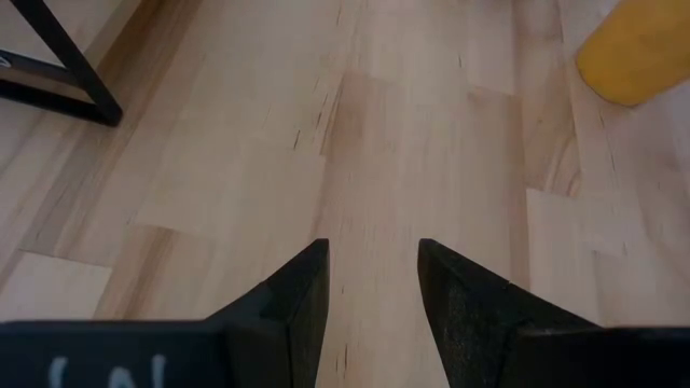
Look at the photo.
Operator: How far away does the spot at <535, 168> sit from the point where this was shot?
Robot: 25 centimeters
Operator: Along the viewing direction, how far away is the spot at <219, 136>?
Robot: 21 centimeters
Operator: From this vantage point, how far off is the spot at <386, 18>?
Robot: 28 centimeters
Operator: Estimate, in the real 3D scene, the distance from the spot at <386, 18> to the spot at <584, 122>.
Robot: 18 centimeters
Operator: which one closer to camera, the spot at <584, 122> or the spot at <202, 249>?
Robot: the spot at <202, 249>
